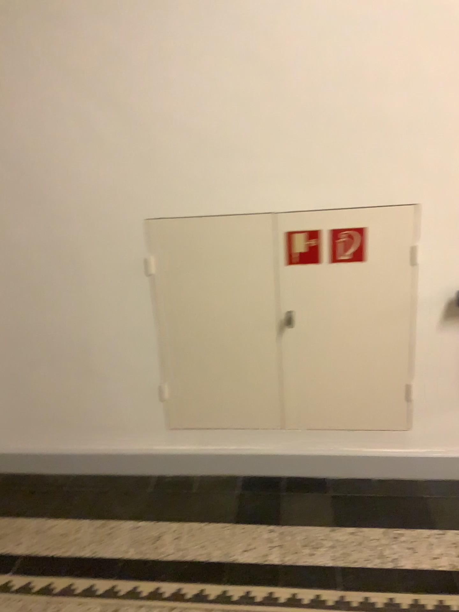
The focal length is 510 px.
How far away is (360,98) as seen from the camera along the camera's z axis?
1909 mm

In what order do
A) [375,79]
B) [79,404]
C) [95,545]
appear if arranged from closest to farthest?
[375,79] < [95,545] < [79,404]

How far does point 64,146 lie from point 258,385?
1288mm

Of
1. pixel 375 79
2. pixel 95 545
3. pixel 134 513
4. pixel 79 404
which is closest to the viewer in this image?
pixel 375 79

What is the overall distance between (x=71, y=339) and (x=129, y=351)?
26 centimetres

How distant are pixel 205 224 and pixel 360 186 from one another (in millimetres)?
634

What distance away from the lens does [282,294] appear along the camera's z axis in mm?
2143

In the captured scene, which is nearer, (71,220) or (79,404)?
(71,220)

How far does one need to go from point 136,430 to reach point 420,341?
134 centimetres

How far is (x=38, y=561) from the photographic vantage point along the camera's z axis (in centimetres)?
196

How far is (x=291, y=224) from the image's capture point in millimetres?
2066

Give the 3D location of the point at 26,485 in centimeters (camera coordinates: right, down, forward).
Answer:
(-96, 88, 242)

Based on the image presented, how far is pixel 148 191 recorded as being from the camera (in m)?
2.07

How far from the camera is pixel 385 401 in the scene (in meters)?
2.25

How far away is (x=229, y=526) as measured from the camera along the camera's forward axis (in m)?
2.08

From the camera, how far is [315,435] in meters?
2.32

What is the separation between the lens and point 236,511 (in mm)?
2158

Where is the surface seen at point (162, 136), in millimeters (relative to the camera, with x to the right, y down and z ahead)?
(-259, -640, 2006)

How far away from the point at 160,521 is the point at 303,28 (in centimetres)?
201

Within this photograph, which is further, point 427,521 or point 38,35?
point 427,521

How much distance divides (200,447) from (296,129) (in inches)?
57.2

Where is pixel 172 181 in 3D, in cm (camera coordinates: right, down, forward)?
(-23, -47, 206)
